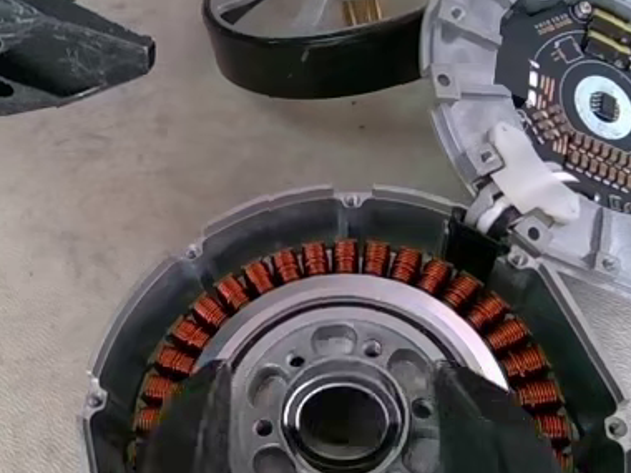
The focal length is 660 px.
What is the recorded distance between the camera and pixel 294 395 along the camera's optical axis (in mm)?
116

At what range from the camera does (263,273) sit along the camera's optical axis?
12.9cm

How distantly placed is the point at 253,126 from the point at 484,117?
0.07 metres

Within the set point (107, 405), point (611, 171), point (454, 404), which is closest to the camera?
point (454, 404)

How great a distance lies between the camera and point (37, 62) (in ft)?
0.31

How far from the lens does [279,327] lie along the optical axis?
0.12 meters

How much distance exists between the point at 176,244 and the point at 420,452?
8.0cm

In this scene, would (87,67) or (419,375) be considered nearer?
(87,67)

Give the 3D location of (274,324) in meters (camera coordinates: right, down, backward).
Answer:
(-0.008, 0.017, -0.123)

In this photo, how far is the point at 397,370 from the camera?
120 mm

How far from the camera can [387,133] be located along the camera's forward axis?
0.580 feet

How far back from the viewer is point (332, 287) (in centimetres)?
12.6

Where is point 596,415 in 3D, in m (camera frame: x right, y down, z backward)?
(0.049, 0.031, -0.116)

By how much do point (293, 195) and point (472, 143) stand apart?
0.118 ft

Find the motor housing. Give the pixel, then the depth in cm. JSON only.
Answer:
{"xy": [171, 339], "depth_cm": 12.3}

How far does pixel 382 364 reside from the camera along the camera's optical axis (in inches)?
4.66

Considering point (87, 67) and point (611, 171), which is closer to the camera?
point (87, 67)

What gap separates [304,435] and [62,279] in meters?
0.08
